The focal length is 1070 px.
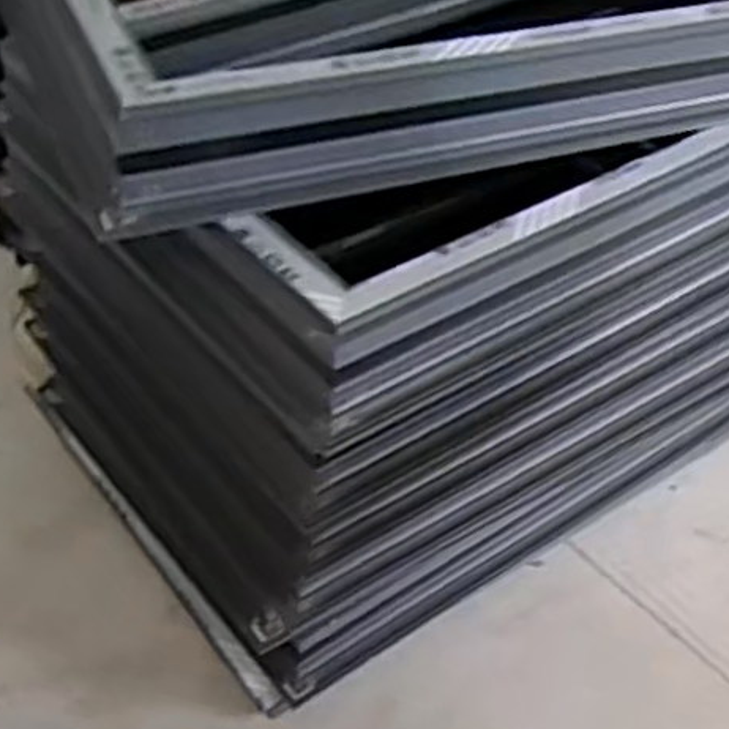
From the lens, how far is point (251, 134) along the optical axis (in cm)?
80.9

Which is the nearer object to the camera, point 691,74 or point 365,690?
point 691,74

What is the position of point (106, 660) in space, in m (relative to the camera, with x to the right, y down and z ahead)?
(-0.276, 0.317, 1.129)

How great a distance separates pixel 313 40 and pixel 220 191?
0.388 metres

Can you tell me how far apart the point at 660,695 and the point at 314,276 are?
2.110ft

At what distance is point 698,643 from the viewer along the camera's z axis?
46.72 inches

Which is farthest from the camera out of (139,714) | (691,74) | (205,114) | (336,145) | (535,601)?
(535,601)

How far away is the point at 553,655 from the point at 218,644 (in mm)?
366

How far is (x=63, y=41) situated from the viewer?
843 mm

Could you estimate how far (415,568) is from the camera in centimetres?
104.9

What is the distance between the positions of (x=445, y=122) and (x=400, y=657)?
56.1cm

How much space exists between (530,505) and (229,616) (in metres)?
0.341

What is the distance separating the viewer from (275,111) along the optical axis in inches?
31.95

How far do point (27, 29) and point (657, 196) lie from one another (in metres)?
0.547

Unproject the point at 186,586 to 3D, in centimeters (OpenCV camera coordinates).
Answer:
(-18.7, 23.4, 111.5)

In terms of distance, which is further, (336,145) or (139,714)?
(139,714)

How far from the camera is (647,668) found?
1.139 metres

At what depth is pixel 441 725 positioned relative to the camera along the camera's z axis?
42.62 inches

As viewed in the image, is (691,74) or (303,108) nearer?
(303,108)

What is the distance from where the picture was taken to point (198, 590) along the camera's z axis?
3.594 ft

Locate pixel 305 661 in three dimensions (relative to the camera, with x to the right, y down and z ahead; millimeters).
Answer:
(-57, 288, 1012)

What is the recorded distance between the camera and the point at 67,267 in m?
0.992

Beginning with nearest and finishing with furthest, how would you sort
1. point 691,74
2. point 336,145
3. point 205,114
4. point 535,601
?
point 205,114 < point 336,145 < point 691,74 < point 535,601
